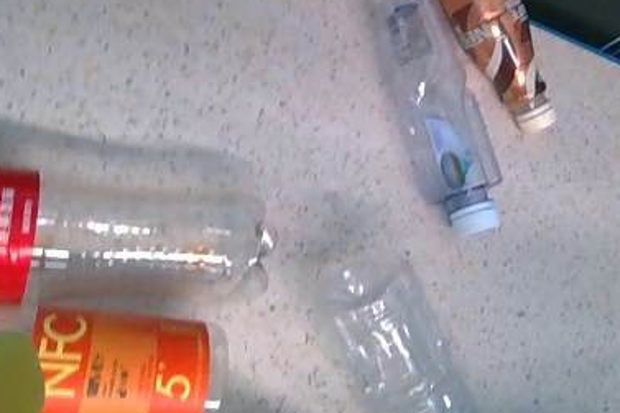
Coming at the orange-labelled bottle seen at (117, 375) from the side nearest the gripper: is that from the left or right in the image? Return JSON.
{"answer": "right"}
To grab the red-labelled bottle seen at (68, 234), should the operator jog the gripper to the left or right, as seen in the camera image? Return JSON.
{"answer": "left"}
Going to the red-labelled bottle seen at (68, 234) and then back again, does the gripper move leftward first, in the camera's view? Return JSON.
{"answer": "yes"}
